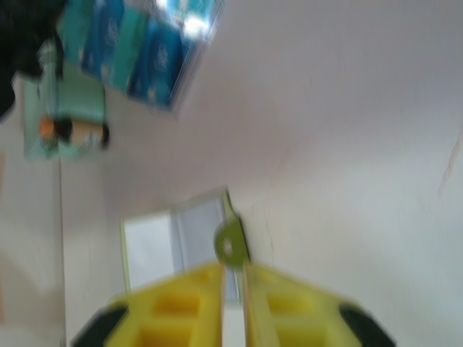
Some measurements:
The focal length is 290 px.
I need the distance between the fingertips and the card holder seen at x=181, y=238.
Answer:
approx. 22.9 centimetres
